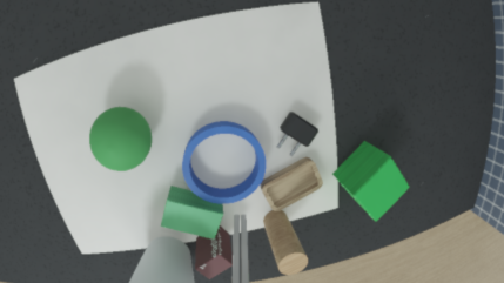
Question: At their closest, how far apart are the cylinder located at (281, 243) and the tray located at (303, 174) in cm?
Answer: Around 0.6 centimeters

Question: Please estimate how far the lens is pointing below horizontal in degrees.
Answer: Around 70 degrees

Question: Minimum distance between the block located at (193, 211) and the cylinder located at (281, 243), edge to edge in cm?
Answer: Around 6.2 centimeters

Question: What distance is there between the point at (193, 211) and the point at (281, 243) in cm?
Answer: Around 10.3 centimeters

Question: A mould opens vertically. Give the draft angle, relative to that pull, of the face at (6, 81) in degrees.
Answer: Around 90 degrees

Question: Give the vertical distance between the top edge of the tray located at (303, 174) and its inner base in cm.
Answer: Around 0.8 centimeters

